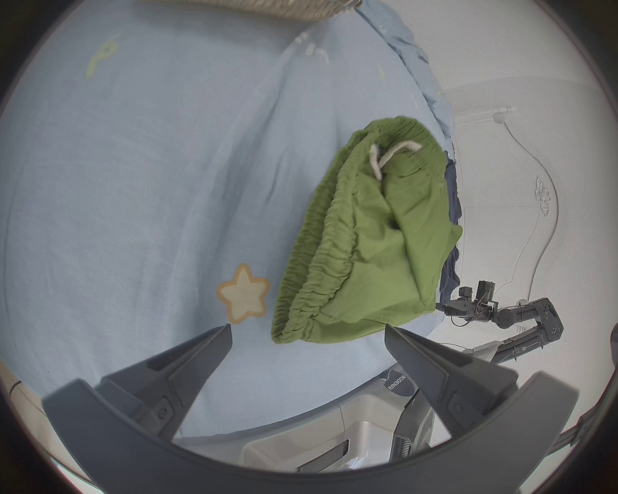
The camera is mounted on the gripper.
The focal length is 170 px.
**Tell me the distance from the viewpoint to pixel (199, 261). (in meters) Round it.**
0.08

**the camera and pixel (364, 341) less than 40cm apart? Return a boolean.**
true

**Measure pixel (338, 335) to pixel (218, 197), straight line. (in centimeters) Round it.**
14

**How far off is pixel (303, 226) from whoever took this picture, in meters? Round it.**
0.12

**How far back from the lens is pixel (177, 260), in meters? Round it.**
0.08

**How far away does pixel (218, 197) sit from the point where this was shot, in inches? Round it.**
4

